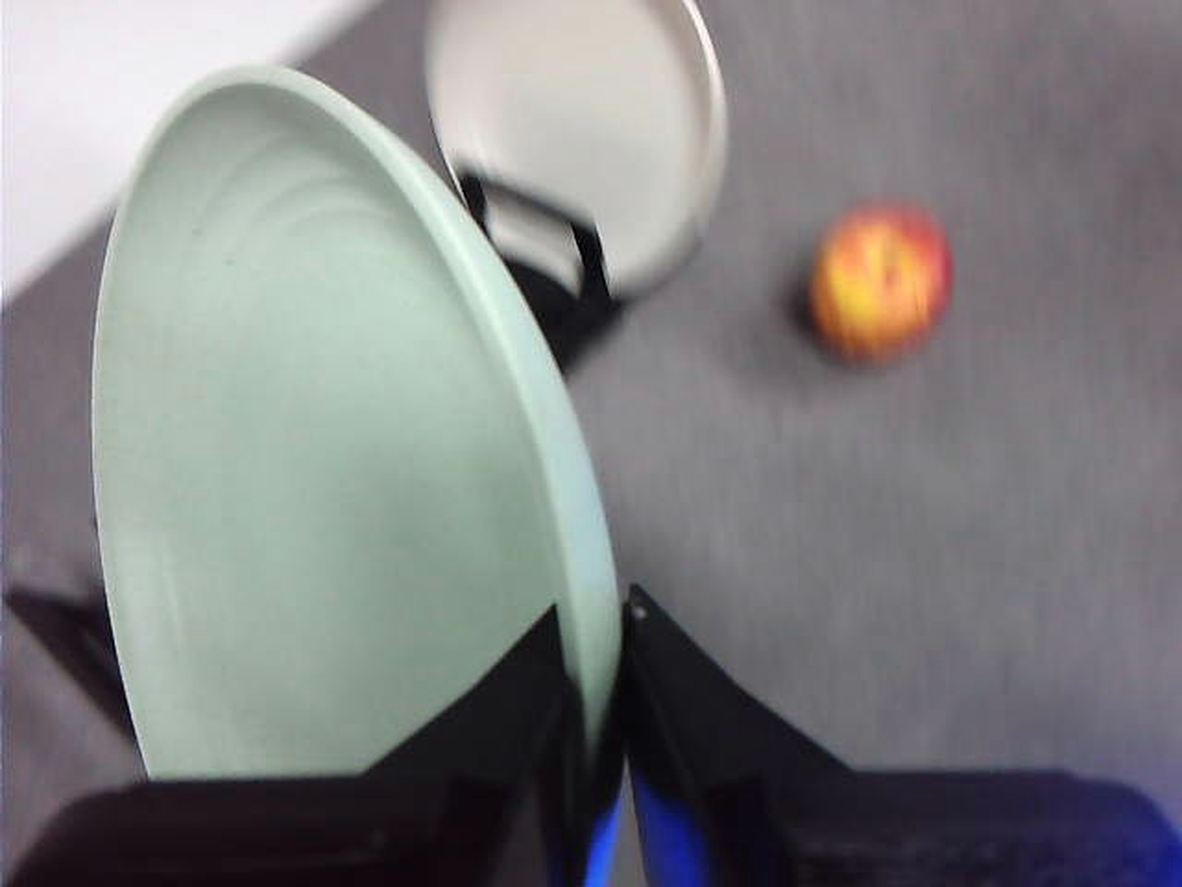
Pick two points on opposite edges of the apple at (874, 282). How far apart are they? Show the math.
Real size ≈ 6.7 cm
Opposite edges: (811, 282), (950, 282)
Apparent size = 950 - 811 = 139 px
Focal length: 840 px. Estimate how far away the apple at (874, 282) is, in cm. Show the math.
Distance = focal length * real size / apparent size = 840 * 6.7 / 139 = 40.5 cm
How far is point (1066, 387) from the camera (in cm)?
43.5
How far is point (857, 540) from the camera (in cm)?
41.5
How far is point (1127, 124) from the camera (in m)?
0.507
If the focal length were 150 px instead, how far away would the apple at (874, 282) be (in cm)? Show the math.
Distance = focal length * real size / apparent size = 150 * 6.7 / 139 = 7.2 cm
